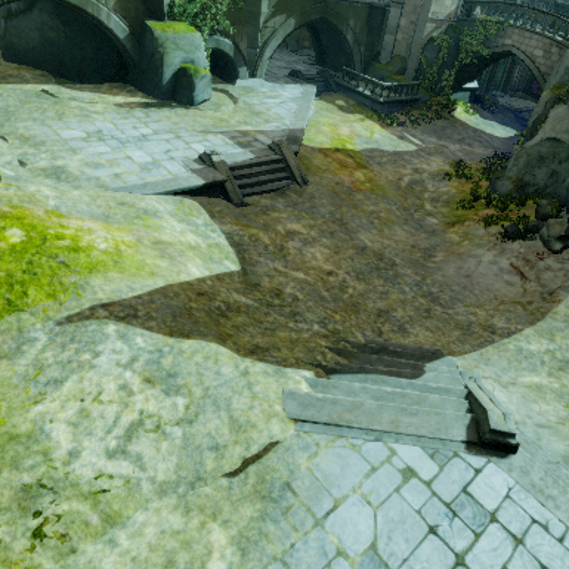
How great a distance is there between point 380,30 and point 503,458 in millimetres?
28886

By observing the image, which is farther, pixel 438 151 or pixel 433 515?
pixel 438 151

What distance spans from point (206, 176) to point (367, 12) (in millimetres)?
19589

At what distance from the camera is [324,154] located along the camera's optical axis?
2100 cm

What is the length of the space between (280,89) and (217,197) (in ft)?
40.7

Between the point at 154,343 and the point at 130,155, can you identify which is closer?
the point at 154,343

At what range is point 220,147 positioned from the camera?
18043mm

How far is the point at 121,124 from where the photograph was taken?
18.5 m

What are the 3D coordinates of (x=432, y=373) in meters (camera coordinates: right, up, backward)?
(3.33, -1.94, -10.53)

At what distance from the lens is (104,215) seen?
1283 centimetres

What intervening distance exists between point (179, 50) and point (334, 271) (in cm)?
1357

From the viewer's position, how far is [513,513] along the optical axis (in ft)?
25.4

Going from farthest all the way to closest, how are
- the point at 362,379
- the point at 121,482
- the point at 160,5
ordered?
the point at 160,5, the point at 362,379, the point at 121,482

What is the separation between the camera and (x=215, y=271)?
12.5 metres

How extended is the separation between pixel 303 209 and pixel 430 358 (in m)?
7.58

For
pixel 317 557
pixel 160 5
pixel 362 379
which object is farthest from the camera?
pixel 160 5

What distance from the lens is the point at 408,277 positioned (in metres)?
14.9

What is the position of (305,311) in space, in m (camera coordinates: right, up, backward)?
(0.59, -0.62, -12.35)

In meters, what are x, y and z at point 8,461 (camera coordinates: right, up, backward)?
(-3.63, -2.30, -7.41)

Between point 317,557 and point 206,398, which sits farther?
point 206,398

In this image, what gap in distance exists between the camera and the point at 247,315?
1130 centimetres

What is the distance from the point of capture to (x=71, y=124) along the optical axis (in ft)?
58.7

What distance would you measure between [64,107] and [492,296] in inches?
687
